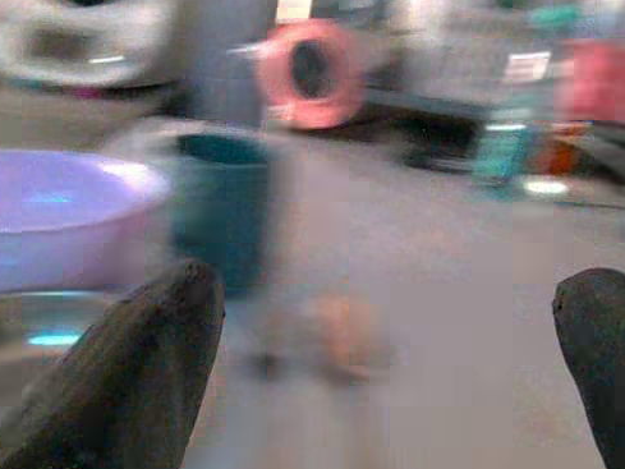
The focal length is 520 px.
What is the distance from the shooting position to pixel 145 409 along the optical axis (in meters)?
0.07

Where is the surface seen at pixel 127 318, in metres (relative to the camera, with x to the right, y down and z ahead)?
(-0.025, 0.012, 0.073)

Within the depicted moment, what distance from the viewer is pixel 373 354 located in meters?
0.29

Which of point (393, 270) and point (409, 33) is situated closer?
point (393, 270)

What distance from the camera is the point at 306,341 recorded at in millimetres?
293

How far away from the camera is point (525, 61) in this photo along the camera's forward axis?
1.842 feet

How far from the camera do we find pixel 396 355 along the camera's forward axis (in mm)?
294

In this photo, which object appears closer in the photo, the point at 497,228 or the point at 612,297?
the point at 612,297

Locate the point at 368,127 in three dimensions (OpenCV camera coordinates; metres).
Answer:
(0.088, -0.166, 0.808)

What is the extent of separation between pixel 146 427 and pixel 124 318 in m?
0.01

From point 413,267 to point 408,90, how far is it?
44.9cm

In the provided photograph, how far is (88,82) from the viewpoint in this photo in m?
0.81

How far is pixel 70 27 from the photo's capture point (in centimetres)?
83.7

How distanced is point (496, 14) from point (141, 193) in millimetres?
601

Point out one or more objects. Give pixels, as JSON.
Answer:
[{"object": "bowl", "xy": [36, 217]}, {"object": "cup", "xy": [224, 210]}]

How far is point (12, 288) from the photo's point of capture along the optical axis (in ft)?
0.85

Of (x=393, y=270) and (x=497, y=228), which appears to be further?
(x=497, y=228)

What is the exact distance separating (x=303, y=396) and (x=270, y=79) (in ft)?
1.90
